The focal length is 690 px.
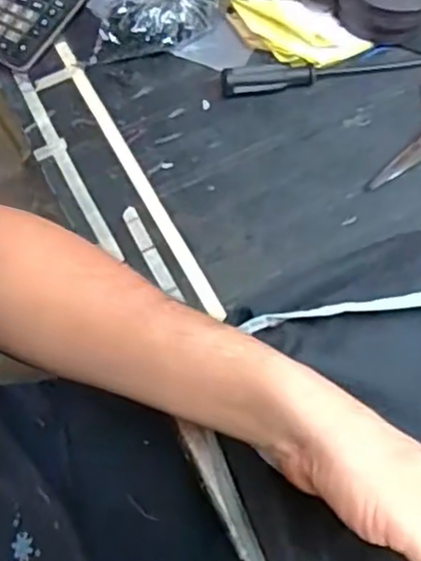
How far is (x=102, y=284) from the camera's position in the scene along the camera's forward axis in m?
0.412

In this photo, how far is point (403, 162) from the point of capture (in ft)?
2.022

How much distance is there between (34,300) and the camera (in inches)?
16.53

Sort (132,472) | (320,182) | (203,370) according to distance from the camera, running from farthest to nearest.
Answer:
(320,182) → (132,472) → (203,370)

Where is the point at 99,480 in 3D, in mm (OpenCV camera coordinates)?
(-89, 159, 547)

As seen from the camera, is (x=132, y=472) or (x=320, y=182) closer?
(x=132, y=472)

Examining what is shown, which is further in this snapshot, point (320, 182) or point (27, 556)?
point (320, 182)

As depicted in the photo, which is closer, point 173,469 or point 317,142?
point 173,469

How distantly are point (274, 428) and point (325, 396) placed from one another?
0.033 metres

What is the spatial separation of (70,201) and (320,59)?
279mm

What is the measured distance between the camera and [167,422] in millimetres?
580

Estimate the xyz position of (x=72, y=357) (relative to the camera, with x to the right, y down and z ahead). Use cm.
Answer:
(-8.6, 4.8, 42.6)

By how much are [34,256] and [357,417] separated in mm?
212

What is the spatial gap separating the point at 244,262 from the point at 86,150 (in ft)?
0.615

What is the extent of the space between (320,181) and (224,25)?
200mm

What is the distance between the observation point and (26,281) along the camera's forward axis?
0.419m

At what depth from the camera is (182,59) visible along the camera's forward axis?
675 mm

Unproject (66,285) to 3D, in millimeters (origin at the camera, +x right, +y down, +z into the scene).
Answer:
(-87, 3, 411)

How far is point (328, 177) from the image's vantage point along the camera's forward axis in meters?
0.612

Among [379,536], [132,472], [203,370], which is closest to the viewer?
[379,536]

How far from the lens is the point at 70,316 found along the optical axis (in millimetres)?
412

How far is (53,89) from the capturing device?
652mm

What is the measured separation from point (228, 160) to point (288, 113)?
7.6 centimetres
